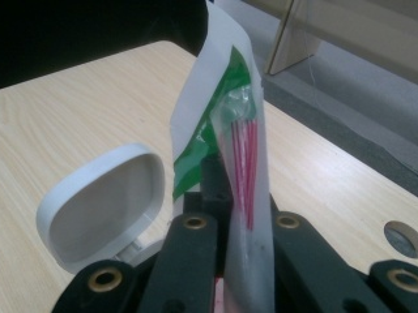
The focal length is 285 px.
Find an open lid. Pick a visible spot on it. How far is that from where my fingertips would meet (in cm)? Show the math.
Where the fingertips would meet: at (218, 172), depth ~ 11.2 cm
Open lid: at (100, 209), depth ~ 15.5 cm
Ahead = object depth - fingertip depth = 15.5 - 11.2 = 4.3 cm
Right of the fingertips ~ -6.2 cm
Down from the fingertips ~ 2.2 cm
Distance = sqrt(ahead**2 + right**2 + down**2) = sqrt(4.3**2 + (-6.2)**2 + 2.2**2) = 7.9 cm
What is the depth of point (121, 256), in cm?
18.4
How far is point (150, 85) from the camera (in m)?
0.490
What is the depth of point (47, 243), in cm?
13.0
